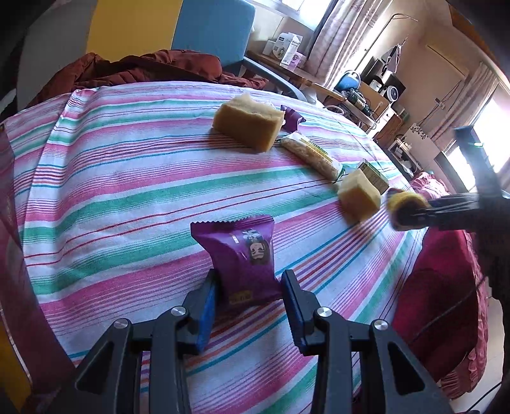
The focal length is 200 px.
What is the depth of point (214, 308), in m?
0.10
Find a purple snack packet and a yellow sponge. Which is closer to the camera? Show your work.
Purple snack packet: pixel (239, 247), depth ≈ 10.3 cm
Yellow sponge: pixel (252, 122), depth ≈ 20.7 cm
Comparison: 10.3 < 20.7
Answer: purple snack packet
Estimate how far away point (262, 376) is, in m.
0.10
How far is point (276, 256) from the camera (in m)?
0.15
